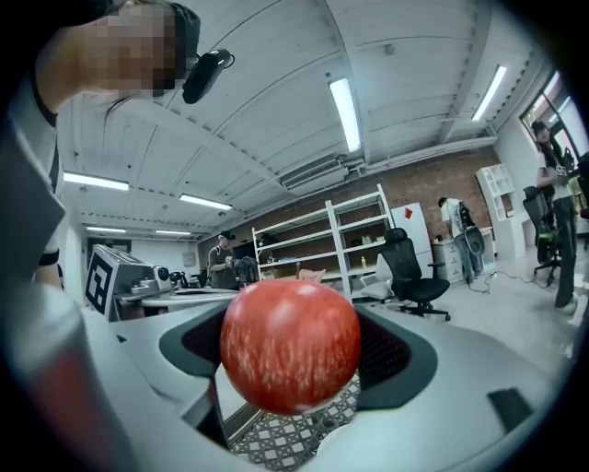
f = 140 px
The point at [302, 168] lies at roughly 2.273 m from the camera.
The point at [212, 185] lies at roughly 2.251 m from the camera.
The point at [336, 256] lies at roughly 2.533 m from the camera.
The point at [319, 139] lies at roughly 1.749 m from the camera.
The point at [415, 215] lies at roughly 1.639 m from the camera.
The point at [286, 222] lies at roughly 2.564 m from the camera.
